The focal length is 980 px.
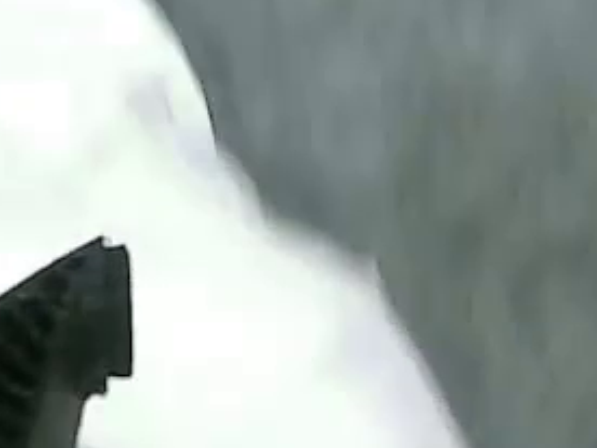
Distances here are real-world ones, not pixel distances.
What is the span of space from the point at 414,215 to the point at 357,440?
2.38 inches

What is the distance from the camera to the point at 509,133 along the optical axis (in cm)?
24.1

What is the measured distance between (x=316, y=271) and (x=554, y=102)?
7.0 centimetres

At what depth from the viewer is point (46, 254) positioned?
0.231 metres

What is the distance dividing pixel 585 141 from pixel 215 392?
109 mm

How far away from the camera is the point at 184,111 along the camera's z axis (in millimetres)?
226

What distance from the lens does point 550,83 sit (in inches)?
9.41

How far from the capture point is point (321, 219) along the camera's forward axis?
9.45 inches

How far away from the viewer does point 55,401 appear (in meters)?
0.108

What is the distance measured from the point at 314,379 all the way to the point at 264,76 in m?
0.078

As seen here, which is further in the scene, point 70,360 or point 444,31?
point 444,31

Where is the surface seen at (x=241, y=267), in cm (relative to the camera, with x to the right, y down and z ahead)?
(-1.4, 1.1, 24.1)

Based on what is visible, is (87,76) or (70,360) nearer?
(70,360)

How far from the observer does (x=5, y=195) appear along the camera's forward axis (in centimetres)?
22.5

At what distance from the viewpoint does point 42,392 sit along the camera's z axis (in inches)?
4.10

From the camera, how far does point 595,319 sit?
26.0 cm

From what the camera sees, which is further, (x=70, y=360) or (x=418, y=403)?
(x=418, y=403)

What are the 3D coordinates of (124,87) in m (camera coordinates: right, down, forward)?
(-0.040, -0.031, 0.220)

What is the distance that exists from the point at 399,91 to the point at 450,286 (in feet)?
0.168

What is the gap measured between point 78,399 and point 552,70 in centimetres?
15.9

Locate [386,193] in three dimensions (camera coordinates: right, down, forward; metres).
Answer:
(0.021, -0.007, 0.240)
